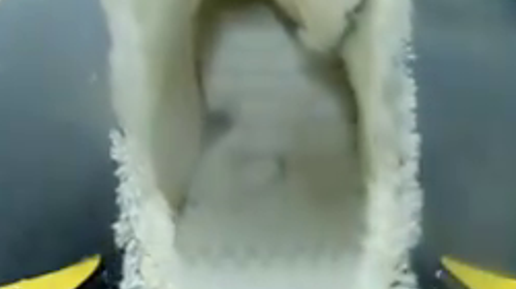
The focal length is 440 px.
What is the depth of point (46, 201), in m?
0.152
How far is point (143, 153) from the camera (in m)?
0.098
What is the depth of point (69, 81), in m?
0.225
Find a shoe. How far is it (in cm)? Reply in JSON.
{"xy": [265, 143], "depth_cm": 16.8}
